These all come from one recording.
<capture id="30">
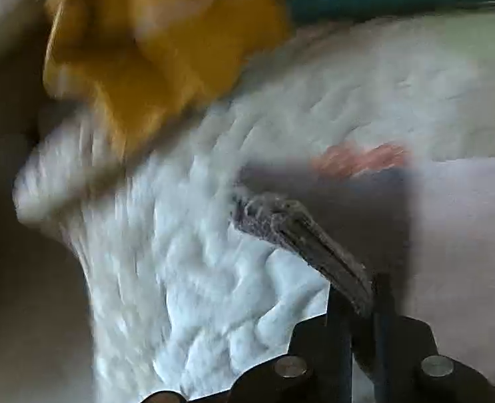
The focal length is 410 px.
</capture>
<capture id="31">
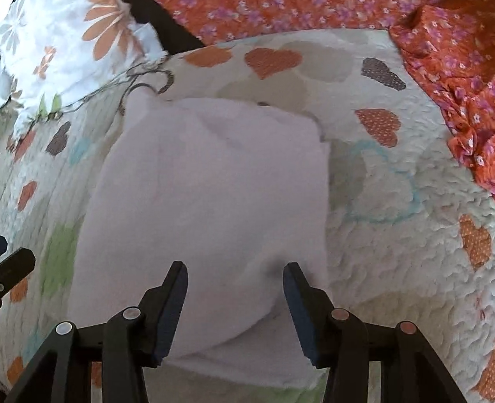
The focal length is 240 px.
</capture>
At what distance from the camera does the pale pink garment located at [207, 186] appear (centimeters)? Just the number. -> 17.9
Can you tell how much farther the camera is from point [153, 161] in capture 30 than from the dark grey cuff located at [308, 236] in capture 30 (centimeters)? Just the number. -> 8.9
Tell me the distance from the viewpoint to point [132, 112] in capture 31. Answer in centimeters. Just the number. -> 22.1
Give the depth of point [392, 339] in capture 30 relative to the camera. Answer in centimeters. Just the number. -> 8.7
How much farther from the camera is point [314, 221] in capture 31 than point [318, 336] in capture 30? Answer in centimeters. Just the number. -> 6.1
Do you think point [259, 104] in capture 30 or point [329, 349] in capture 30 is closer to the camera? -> point [329, 349] in capture 30
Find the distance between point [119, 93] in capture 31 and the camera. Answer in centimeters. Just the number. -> 34.8
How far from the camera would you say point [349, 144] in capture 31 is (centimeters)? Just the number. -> 23.4
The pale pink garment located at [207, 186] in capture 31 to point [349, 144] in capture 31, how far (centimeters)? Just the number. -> 15.6
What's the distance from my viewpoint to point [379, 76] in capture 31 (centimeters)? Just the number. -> 27.5
